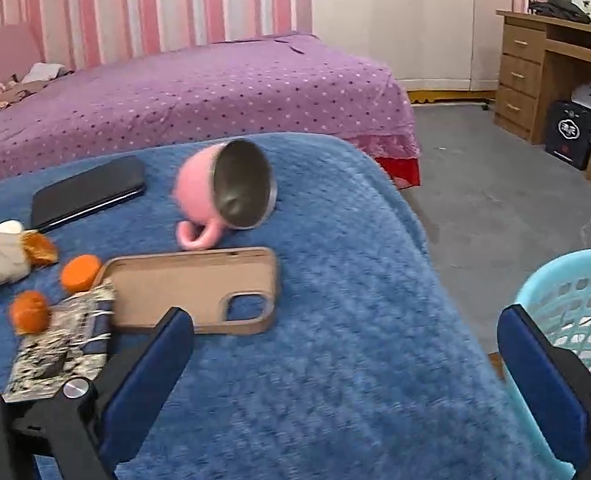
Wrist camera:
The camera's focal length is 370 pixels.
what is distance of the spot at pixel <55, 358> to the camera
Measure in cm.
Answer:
19.3 cm
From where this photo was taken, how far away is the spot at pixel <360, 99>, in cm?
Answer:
99.3 cm
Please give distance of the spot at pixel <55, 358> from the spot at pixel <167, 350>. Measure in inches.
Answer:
6.2 in
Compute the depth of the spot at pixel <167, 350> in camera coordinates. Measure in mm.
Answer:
99 mm
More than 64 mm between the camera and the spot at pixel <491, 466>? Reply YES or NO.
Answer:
YES
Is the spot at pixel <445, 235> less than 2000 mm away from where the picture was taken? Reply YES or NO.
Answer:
YES
